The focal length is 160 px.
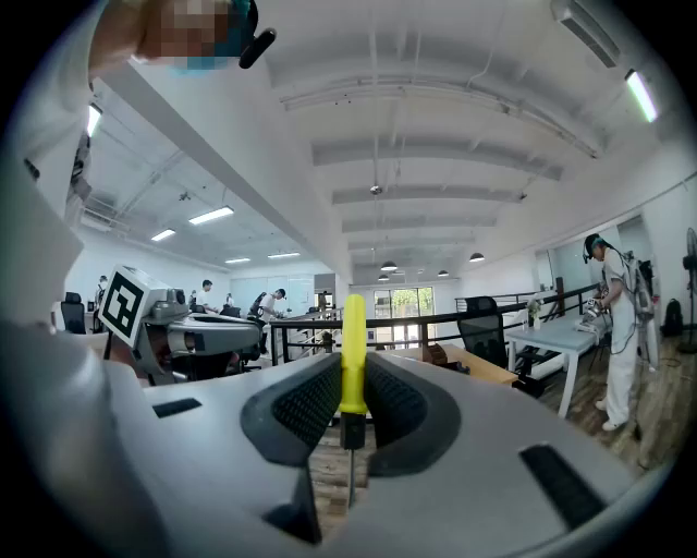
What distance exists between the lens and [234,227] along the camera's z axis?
14.797ft

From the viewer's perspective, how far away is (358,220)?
5.157 metres

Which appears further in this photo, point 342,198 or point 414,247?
point 414,247

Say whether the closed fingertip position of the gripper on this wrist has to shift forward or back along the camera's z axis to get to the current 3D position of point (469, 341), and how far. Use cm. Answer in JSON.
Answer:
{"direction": "forward", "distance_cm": 104.3}

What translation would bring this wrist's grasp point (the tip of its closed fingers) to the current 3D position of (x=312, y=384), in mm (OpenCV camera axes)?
(-15, 4, -33)

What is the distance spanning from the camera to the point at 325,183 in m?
3.302

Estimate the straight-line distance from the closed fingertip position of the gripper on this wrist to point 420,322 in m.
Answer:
1.551

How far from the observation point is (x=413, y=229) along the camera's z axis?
17.648 ft

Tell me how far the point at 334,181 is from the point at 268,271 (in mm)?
4429

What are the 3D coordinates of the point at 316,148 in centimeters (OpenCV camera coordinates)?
(-64.7, -214.2, 238.6)

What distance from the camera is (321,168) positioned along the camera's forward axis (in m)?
2.860

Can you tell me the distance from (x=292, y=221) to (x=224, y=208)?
151.5 cm

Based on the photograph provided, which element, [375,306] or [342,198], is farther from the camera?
[375,306]

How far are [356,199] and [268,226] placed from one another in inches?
118.52

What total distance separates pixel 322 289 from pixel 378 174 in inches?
171.40

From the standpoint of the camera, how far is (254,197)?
1.341 metres

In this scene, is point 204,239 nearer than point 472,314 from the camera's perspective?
No

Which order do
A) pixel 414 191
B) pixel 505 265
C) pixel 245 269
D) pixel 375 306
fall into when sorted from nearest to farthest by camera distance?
1. pixel 414 191
2. pixel 505 265
3. pixel 245 269
4. pixel 375 306

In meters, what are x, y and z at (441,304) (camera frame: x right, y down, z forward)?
(4.046, 1.458, 6.961)

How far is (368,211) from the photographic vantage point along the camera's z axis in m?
4.629

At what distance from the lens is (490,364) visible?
0.754 metres

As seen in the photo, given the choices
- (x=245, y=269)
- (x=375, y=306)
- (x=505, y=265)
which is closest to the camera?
(x=505, y=265)

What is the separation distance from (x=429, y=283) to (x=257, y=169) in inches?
294.96

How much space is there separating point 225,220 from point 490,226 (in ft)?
28.429

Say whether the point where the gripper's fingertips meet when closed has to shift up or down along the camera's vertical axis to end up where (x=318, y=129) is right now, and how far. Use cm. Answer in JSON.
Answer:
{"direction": "up", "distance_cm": 225.0}

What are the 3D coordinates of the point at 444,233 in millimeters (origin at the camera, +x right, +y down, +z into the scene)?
(3479, -1505, 5711)

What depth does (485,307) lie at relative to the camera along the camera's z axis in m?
1.242
